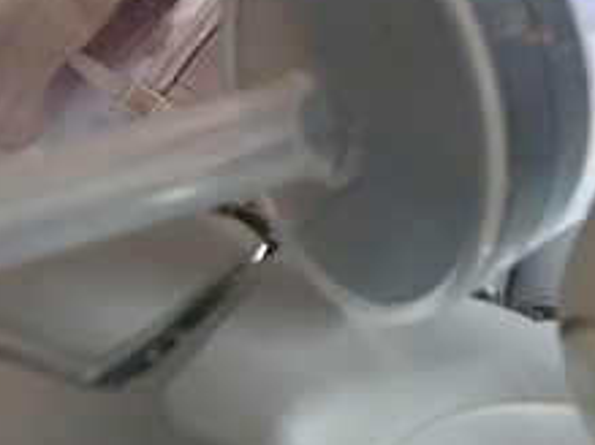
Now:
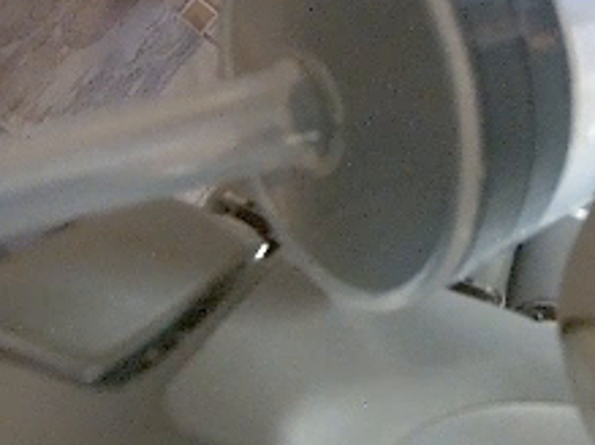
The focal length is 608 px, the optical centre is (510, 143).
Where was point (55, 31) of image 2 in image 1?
out of view
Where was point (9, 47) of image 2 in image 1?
out of view
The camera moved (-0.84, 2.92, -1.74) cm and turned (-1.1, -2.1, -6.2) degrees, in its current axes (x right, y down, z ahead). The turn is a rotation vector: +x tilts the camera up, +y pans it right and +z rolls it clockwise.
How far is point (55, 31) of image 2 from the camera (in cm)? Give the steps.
In image 1: out of view, so can't triangulate
Depth ≈ 50.7 cm
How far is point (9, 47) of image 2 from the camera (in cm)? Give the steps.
In image 1: out of view, so can't triangulate
Depth ≈ 50.4 cm
